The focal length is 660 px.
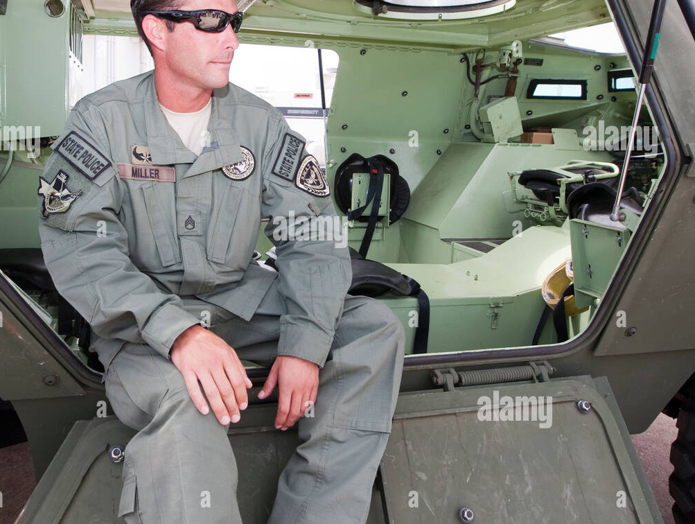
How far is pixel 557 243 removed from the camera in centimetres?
294

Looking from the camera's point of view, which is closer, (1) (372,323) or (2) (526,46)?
(1) (372,323)

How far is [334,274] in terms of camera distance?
158 centimetres

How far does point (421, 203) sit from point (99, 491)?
2920mm

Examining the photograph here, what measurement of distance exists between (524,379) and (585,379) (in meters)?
0.19

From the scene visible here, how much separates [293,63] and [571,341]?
3.21m

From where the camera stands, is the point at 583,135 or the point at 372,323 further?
the point at 583,135

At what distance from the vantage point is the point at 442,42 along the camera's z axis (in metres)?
3.61

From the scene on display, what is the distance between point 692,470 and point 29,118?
228cm

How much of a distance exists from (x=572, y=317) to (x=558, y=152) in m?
1.62

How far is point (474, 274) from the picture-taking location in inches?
111

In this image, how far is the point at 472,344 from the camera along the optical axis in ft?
8.42

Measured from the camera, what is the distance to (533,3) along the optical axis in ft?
8.88

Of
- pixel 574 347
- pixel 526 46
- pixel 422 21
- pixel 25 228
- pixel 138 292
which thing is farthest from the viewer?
pixel 526 46

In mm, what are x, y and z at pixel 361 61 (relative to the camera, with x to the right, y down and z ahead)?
(78, -1151, 3800)

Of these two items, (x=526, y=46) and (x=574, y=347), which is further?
(x=526, y=46)

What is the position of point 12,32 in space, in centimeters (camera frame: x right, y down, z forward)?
(-100, -68, 192)

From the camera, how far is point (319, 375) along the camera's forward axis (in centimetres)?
153

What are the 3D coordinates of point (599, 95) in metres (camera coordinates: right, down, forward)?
(1.61, -1.06, 4.32)

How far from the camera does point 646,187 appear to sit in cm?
399

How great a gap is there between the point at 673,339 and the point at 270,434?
1.20m

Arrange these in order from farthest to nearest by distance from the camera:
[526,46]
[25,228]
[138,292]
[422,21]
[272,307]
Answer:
[526,46], [422,21], [25,228], [272,307], [138,292]

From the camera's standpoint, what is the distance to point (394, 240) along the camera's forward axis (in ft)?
13.9
